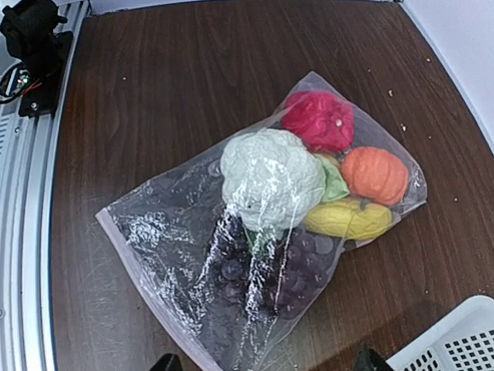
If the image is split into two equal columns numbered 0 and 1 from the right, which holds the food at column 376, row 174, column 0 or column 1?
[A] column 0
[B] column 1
[A] column 0
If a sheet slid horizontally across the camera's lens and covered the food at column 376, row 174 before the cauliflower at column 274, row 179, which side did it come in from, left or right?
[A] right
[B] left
[A] right
